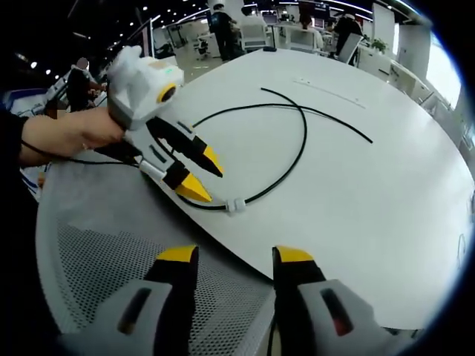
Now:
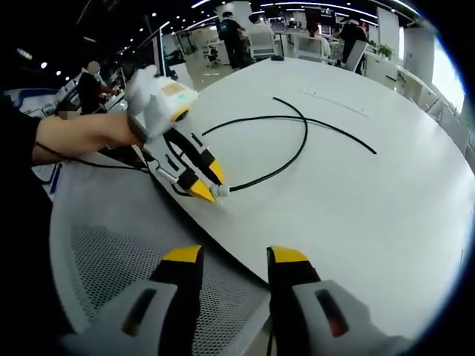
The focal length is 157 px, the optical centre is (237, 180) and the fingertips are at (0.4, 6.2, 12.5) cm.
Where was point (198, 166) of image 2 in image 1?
[189, 157]
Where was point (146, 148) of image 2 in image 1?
[128, 136]
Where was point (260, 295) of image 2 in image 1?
[263, 291]
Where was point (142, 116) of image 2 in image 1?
[125, 94]
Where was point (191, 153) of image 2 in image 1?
[180, 141]
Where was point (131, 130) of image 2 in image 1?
[113, 118]
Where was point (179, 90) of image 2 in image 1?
[168, 65]
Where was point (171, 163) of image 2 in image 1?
[156, 154]
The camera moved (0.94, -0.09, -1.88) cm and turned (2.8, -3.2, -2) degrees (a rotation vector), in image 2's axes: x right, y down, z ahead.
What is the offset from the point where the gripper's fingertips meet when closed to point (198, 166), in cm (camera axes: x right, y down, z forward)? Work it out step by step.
In image 1: (189, 157)
Lens distortion: small
With the camera's turn undone = (189, 157) rotated by (-2.8, 3.2, 2) degrees = (199, 164)
Parallax in y = 164 - 166 = -2 px, too small to triangulate
Depth: about 23.8 cm
Right of the camera: about -6.1 cm
Down from the camera: about -2.2 cm
From the fingertips = (right, down, depth) - fingertips = (-6.1, -2.2, 23.8) - (0.4, 6.2, 12.5) = (-6.5, -8.4, 11.3) cm
Between the fingers? no
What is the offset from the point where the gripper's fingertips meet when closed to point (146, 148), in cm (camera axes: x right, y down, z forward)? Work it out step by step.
In image 1: (128, 136)
Lens distortion: too large to triangulate
Depth: about 16.9 cm
Right of the camera: about -11.3 cm
Down from the camera: about -4.0 cm
From the fingertips = (right, down, depth) - fingertips = (-11.3, -4.0, 16.9) - (0.4, 6.2, 12.5) = (-11.7, -10.2, 4.4) cm
Between the fingers? no
